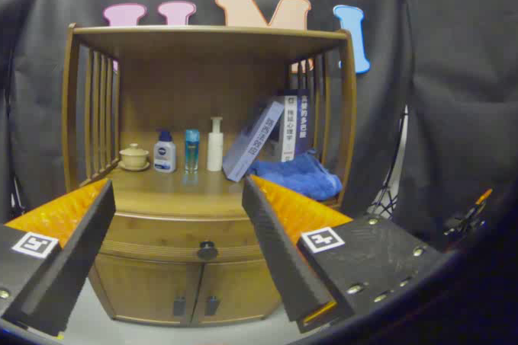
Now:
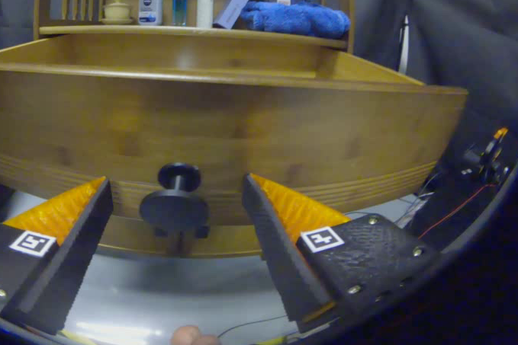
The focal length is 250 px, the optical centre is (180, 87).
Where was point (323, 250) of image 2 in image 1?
on the gripper
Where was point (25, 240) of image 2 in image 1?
on the gripper
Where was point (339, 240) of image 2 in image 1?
on the gripper
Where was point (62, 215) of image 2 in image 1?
on the gripper
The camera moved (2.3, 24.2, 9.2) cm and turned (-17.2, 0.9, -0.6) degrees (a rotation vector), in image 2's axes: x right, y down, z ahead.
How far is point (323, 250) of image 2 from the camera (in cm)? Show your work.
Same point in image 1: it moves with the camera, so can't triangulate
Depth by eye ≈ 5.4 cm
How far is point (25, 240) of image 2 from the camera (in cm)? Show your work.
Same point in image 1: it moves with the camera, so can't triangulate
Depth by eye ≈ 5.9 cm
